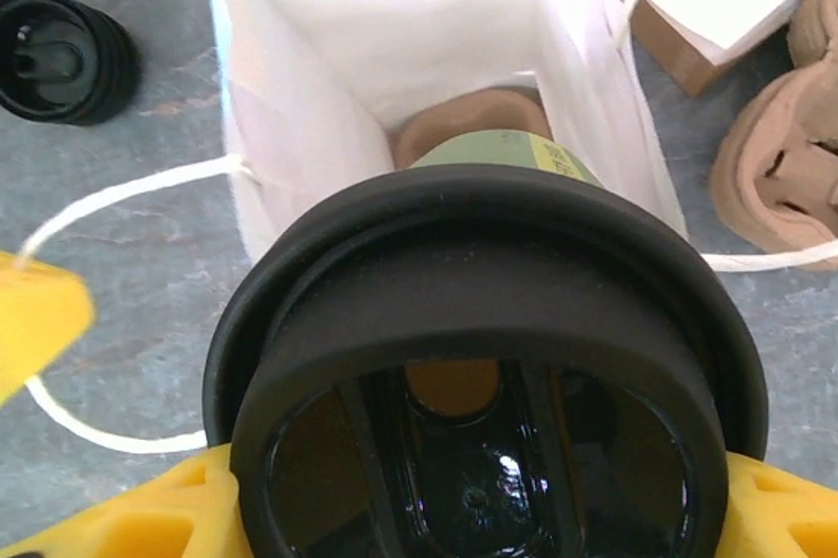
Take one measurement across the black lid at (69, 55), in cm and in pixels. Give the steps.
True size: about 8.4 cm
Edge pixels: (69, 0), (69, 123)
Size in the image = 123 - 0 = 123 px
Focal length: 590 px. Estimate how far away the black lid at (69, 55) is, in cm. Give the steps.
Distance from the camera = focal length * true size / size in the image = 590 * 8.4 / 123 = 40.3 cm
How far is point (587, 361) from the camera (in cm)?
6.9
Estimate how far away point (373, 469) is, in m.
0.081
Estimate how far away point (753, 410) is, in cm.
9.1
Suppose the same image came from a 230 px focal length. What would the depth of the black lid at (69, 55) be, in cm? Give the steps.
Distance from the camera = focal length * true size / size in the image = 230 * 8.4 / 123 = 15.7 cm
